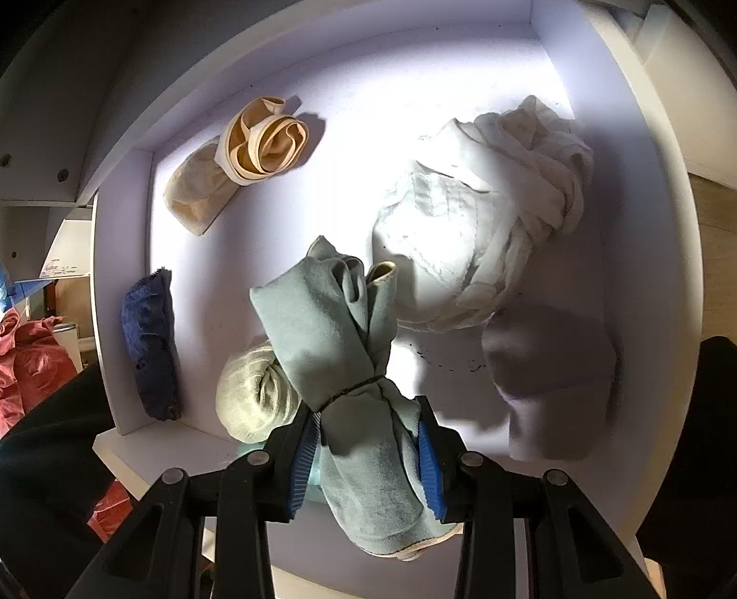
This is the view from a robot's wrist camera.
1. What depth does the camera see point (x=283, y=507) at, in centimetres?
It's 5.8 centimetres away.
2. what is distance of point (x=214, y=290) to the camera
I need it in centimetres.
The depth is 24.2 centimetres.
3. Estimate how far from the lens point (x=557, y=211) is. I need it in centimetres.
10.1 centimetres or so.
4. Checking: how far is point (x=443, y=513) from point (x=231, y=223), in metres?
Approximately 0.255 metres.
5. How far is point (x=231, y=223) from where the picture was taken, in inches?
Roughly 9.1 inches.
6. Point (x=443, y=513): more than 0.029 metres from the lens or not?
yes
